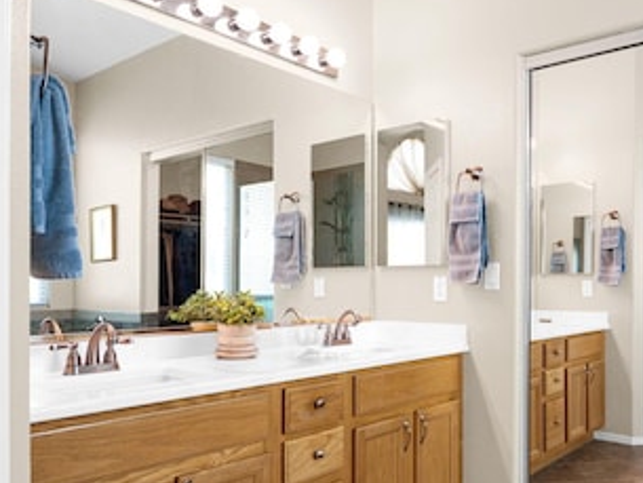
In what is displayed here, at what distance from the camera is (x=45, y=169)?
6.65 ft

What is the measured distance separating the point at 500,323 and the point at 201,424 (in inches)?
54.6

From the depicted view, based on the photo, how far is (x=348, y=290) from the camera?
3.04 m

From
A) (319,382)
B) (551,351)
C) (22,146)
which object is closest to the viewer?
(22,146)

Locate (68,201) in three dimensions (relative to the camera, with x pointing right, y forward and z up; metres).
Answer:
(-0.73, 2.04, 0.11)

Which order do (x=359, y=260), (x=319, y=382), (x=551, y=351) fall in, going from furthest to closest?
(x=359, y=260), (x=551, y=351), (x=319, y=382)

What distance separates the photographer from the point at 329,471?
2147 mm

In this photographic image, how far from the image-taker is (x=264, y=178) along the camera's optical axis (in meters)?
2.76

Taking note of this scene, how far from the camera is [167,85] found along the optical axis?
2.46 metres

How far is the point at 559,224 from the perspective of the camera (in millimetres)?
2529

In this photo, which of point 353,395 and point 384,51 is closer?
point 353,395

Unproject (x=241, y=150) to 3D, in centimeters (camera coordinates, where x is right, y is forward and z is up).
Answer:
(-31, 267, 37)

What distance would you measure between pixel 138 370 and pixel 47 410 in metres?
0.74

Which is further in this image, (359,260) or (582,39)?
(359,260)

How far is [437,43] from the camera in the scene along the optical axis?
9.60ft

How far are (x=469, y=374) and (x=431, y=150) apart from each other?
1076 millimetres

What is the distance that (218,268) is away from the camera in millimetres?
2576

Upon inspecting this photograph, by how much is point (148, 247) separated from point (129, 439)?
2.89 feet

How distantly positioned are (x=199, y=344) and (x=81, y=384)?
55 centimetres

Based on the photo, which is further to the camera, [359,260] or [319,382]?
[359,260]

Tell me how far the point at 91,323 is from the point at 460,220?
58.3 inches

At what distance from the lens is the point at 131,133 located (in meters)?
2.36

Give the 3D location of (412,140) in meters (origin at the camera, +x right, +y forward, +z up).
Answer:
(0.45, 2.99, 0.49)
